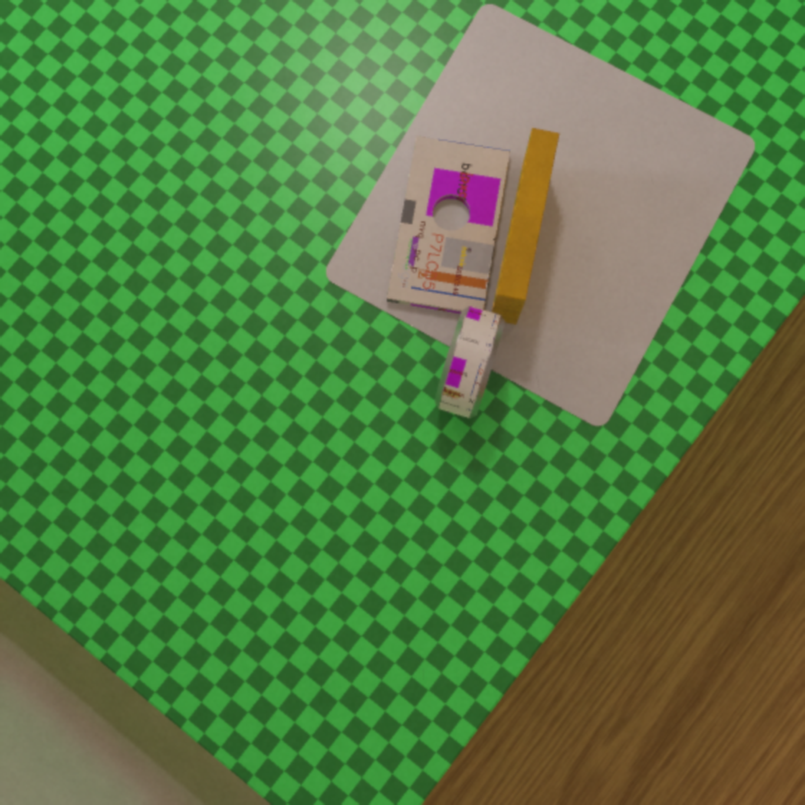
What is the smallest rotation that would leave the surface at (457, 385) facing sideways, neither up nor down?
50 degrees.
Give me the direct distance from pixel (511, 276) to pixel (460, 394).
10 centimeters.
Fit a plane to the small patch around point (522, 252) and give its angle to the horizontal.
0 degrees.
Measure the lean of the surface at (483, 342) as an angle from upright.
78 degrees.
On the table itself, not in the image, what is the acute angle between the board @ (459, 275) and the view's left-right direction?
80 degrees.
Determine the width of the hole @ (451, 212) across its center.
3 centimeters.
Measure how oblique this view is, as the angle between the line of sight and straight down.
9 degrees.
